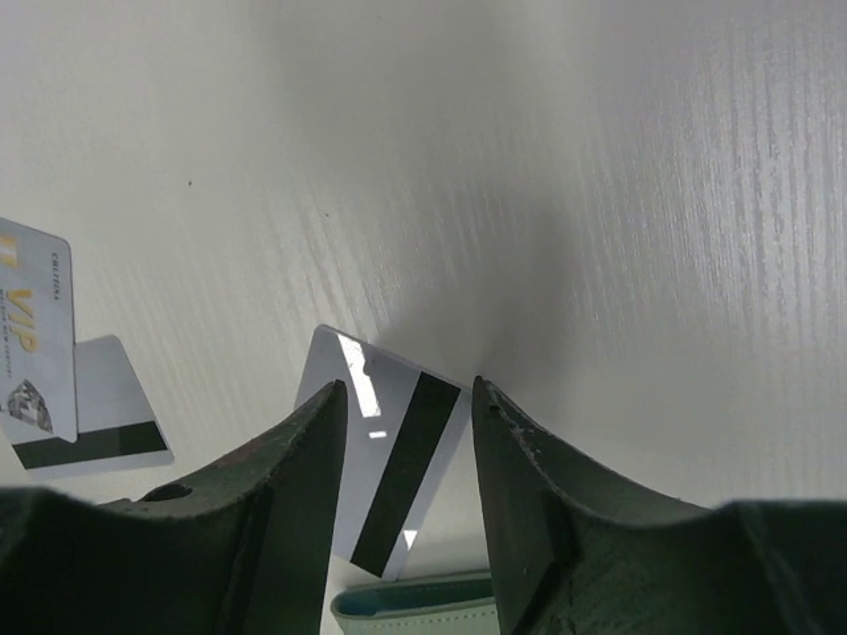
**Distance from the jaw tips to the card at (36, 298) along the approach axis (centimeters)?**
4.9

**Operator check: the card at (36, 298) left or right of TCP?**
left

